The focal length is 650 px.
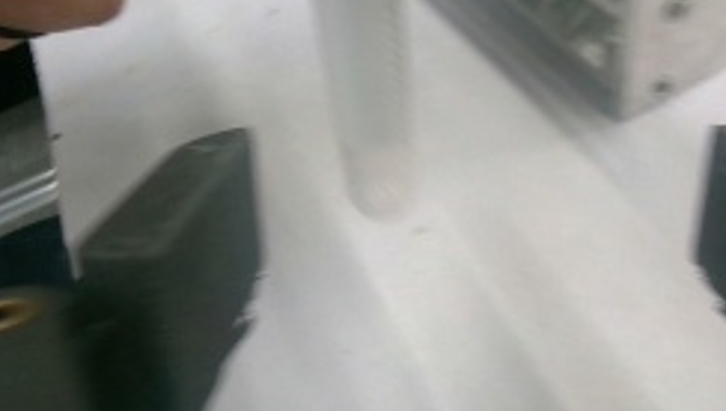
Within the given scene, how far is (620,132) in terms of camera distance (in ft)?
0.68

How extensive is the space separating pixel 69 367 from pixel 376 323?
12.5 cm

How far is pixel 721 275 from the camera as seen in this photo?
0.09m

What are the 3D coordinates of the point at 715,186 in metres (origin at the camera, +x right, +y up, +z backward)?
(0.051, 0.003, -0.089)

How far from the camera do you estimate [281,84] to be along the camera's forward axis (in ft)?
0.86

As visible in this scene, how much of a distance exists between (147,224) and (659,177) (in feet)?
0.54

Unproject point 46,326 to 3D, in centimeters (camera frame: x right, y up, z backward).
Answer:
(-3.2, -1.2, -7.1)

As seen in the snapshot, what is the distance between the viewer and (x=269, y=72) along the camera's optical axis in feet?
0.89

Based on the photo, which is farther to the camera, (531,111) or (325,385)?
(531,111)

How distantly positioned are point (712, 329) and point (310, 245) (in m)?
0.12

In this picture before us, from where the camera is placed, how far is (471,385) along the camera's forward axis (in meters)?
0.17

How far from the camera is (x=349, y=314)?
7.45 inches

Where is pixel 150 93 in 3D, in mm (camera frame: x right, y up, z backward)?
(-88, 47, -278)

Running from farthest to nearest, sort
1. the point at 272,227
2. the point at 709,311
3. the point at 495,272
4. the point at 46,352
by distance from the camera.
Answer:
the point at 272,227 → the point at 495,272 → the point at 709,311 → the point at 46,352

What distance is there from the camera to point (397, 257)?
19.8 centimetres

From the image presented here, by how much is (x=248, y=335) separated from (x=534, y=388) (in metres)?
0.08

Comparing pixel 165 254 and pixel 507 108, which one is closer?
pixel 165 254

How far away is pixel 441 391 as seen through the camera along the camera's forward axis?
6.63 inches

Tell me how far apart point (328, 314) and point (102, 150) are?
126 mm

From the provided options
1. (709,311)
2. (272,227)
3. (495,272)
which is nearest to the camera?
(709,311)

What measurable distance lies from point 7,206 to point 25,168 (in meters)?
0.09

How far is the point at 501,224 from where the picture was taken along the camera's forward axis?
0.20 metres
